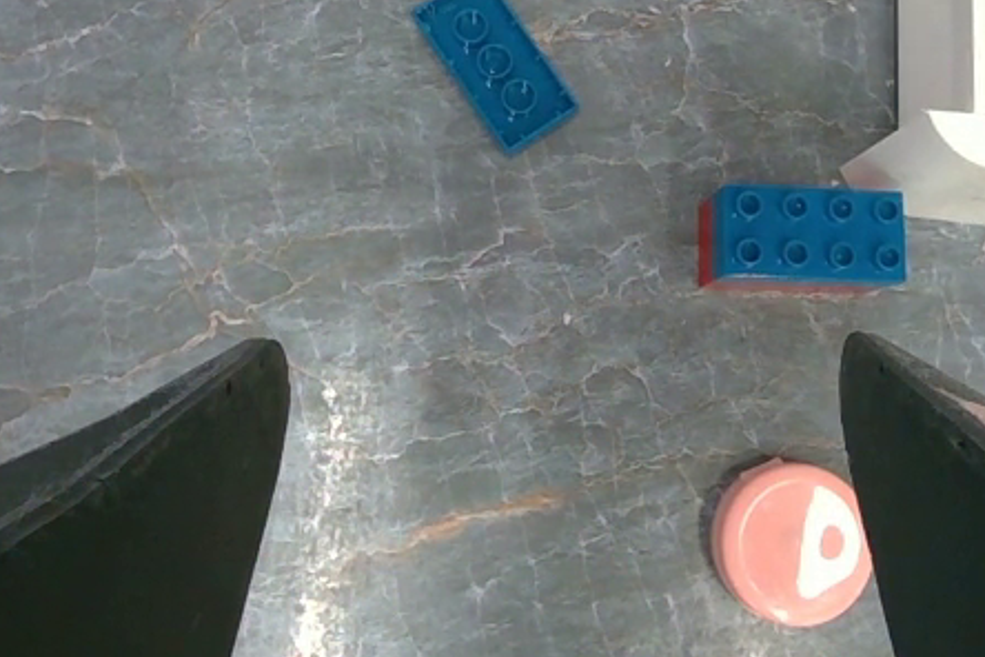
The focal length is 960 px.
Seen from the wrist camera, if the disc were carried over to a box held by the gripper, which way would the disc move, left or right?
left
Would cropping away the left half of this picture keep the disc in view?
yes
